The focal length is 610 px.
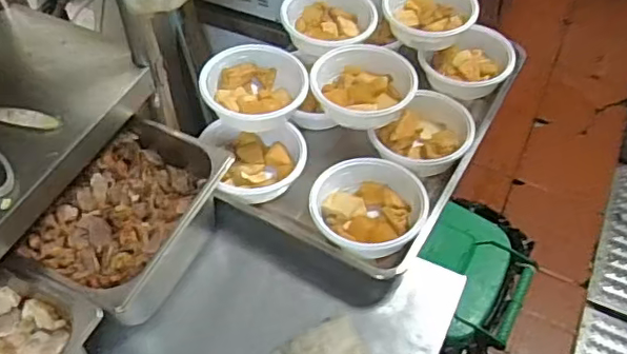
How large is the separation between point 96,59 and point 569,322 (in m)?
1.44

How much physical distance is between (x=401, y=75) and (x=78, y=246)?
0.58 m

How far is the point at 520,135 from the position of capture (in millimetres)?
2264

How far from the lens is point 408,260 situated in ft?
2.90

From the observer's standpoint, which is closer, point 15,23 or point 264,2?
point 15,23

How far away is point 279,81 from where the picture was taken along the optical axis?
1.04 metres

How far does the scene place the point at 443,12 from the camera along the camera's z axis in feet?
3.83

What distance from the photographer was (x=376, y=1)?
114.9cm

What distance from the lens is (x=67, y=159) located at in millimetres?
730

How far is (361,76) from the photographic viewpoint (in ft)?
3.48

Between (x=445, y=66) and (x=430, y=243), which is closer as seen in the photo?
(x=445, y=66)

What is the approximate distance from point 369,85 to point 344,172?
172 millimetres

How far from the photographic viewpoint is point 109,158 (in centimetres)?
86.1

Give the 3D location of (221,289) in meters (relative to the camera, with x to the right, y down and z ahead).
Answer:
(-0.136, 0.166, 0.898)

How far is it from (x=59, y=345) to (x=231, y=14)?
0.80 metres

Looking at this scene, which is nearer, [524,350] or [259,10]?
[259,10]

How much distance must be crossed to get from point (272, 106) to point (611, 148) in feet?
5.05

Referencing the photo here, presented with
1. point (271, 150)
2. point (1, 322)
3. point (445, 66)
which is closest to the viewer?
point (1, 322)

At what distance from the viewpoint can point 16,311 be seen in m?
0.76

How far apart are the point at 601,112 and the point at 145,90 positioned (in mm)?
1812

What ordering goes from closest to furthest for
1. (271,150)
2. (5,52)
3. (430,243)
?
(5,52) → (271,150) → (430,243)

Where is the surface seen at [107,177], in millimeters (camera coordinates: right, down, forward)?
(-288, 1, 850)

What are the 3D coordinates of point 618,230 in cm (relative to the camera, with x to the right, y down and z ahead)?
(101.7, 17.7, 202.8)
